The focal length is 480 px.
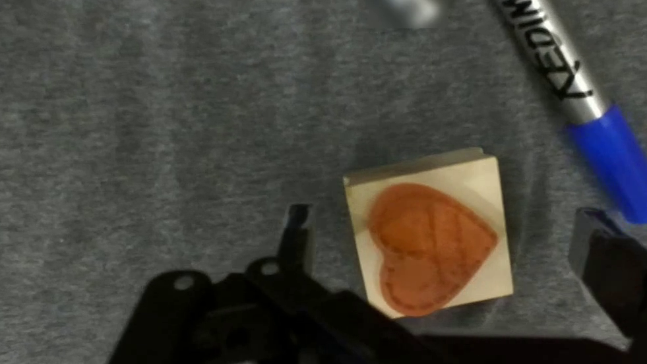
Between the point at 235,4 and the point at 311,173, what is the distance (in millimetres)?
62

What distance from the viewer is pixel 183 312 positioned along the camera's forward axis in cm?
10.1

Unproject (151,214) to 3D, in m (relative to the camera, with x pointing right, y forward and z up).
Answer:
(-0.061, 0.180, -0.012)

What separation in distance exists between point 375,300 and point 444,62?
8.6 centimetres

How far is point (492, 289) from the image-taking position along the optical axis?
16.7cm

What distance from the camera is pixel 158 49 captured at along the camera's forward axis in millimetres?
164

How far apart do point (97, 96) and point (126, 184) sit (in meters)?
0.03

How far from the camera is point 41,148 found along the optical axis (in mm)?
173

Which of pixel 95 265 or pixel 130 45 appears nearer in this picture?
pixel 130 45

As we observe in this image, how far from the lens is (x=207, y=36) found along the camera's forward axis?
0.534ft

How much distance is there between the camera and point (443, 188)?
15.9 cm

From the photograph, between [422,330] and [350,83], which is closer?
[350,83]

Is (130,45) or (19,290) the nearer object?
(130,45)

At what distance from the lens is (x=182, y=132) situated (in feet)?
0.56

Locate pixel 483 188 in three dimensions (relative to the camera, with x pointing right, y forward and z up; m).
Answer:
(0.054, 0.158, -0.002)

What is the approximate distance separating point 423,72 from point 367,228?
0.06 meters

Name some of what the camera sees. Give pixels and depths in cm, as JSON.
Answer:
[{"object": "heart-printed block", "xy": [431, 245], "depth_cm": 16.0}]

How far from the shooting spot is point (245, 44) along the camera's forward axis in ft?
0.54
